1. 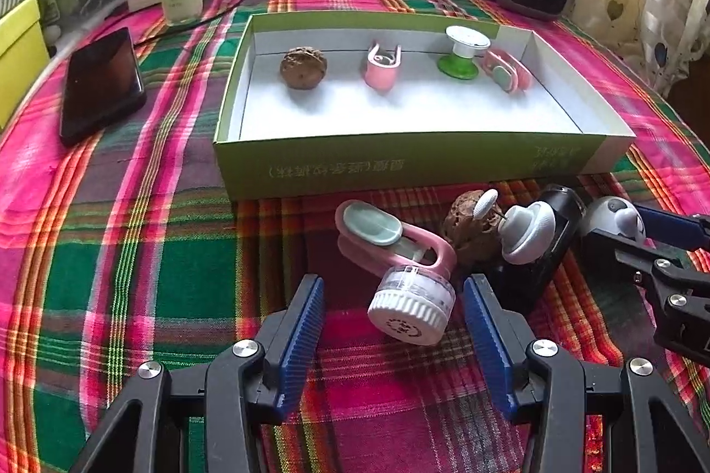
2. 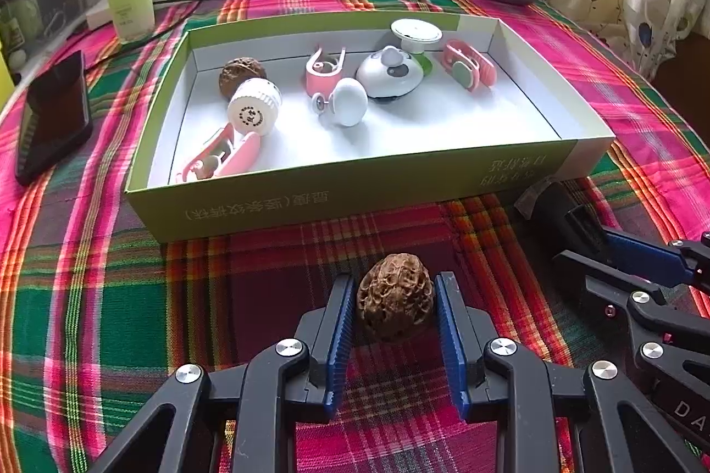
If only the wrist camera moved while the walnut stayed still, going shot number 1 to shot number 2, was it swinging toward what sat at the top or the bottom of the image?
the top

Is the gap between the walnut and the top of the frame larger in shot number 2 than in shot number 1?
yes

